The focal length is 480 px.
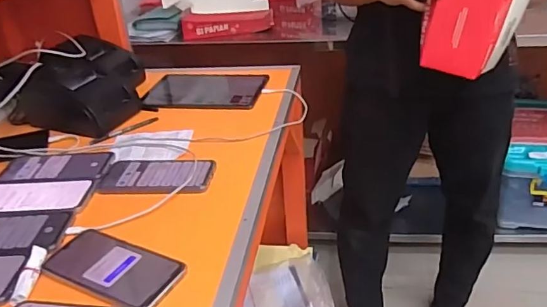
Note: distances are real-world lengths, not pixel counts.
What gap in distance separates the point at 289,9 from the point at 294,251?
86.9 centimetres

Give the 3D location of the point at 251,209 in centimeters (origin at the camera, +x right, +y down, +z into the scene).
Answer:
(-2.8, 7.7, 67.4)

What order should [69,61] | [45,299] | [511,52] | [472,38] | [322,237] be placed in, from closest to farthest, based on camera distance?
[45,299] < [472,38] < [69,61] < [511,52] < [322,237]

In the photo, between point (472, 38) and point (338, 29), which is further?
point (338, 29)

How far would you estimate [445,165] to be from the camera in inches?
48.47

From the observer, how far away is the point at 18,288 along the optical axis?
58.5 cm

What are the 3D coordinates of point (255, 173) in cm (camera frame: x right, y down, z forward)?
(-2.6, 3.1, 75.5)

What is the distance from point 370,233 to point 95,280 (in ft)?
2.76

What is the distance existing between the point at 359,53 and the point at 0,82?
2.555 feet

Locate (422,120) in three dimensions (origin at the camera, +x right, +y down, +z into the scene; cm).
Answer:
(36.4, -8.1, 115.3)

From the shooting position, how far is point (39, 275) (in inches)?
23.84

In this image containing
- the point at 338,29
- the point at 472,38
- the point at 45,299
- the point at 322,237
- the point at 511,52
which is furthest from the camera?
the point at 322,237

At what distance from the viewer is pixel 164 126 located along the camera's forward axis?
3.011ft

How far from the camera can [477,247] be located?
4.269ft

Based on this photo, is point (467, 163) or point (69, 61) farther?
point (467, 163)

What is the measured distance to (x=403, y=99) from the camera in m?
1.10

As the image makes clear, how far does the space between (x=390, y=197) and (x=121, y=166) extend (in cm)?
72.2

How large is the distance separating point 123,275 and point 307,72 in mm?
1441

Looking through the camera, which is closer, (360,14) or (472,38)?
(472,38)

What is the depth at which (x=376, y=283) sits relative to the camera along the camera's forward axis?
1.38m

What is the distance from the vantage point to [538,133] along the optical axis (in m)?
1.62

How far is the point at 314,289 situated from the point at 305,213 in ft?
0.73

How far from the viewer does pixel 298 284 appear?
122.4 centimetres
